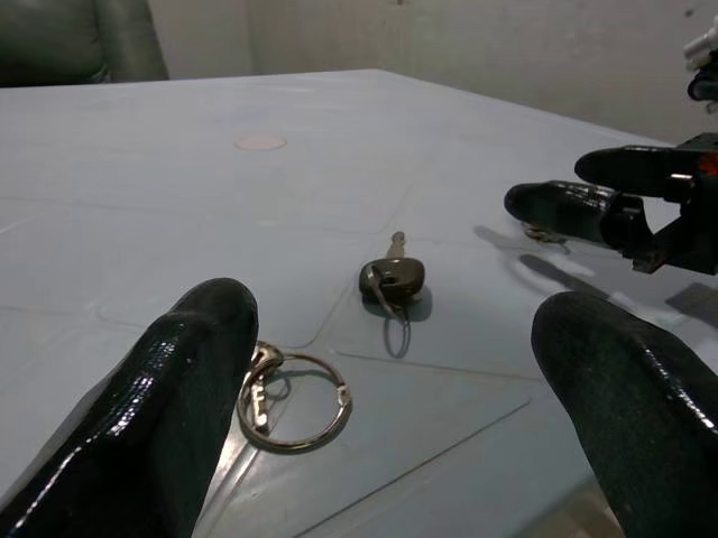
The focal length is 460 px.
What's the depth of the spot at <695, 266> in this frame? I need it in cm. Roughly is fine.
22 centimeters

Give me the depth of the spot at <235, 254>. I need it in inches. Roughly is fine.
11 inches

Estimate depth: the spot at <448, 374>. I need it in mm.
192 millimeters

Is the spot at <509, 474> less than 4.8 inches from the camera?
No

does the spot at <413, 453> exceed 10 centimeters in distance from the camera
Yes

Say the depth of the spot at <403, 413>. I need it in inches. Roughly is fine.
7 inches

